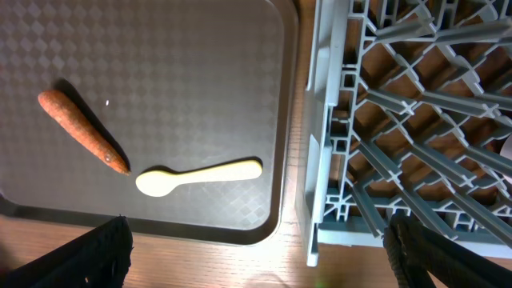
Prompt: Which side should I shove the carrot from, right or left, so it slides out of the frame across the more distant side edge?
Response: Left.

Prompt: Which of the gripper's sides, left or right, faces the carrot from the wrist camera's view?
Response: Left.

